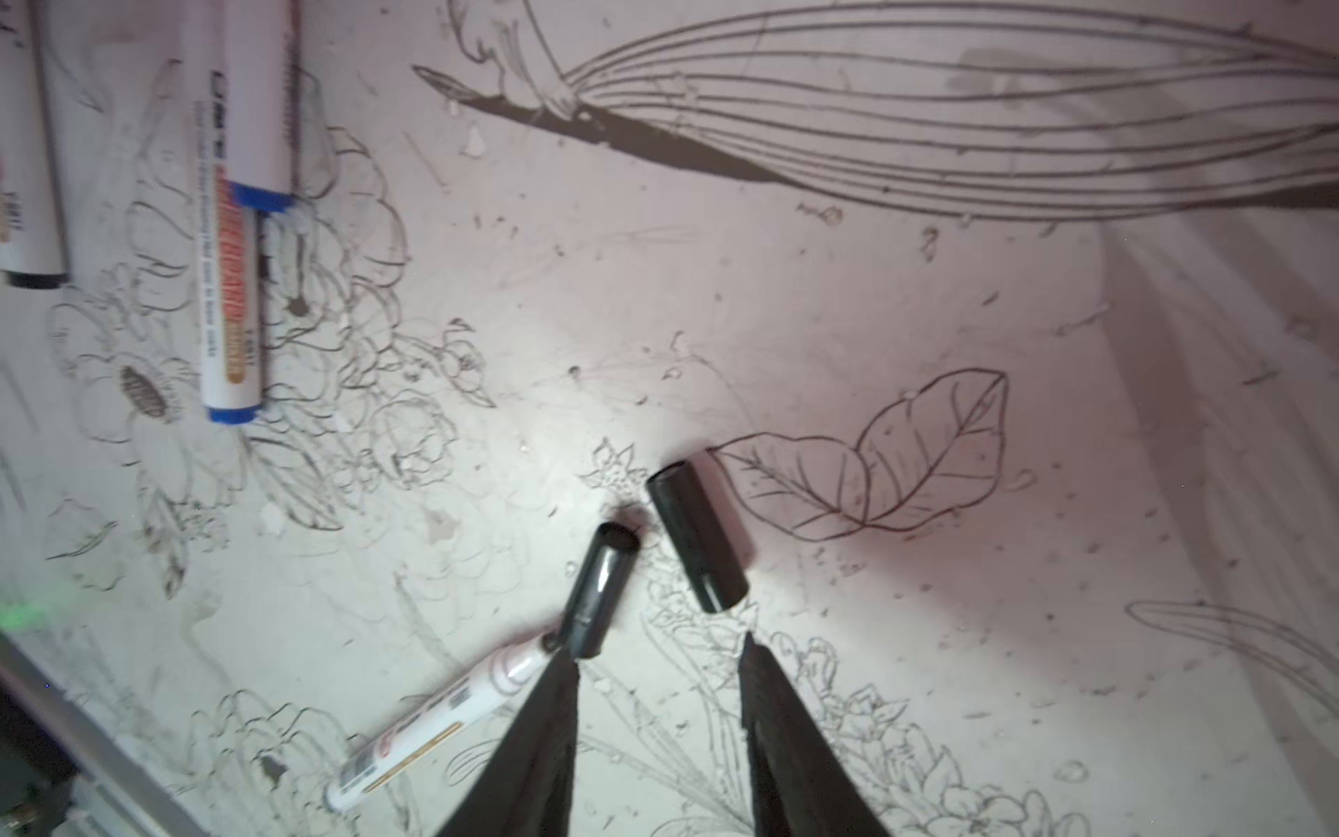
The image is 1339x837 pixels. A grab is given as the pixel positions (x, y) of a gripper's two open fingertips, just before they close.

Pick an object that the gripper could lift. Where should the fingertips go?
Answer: [[637, 376], [761, 666]]

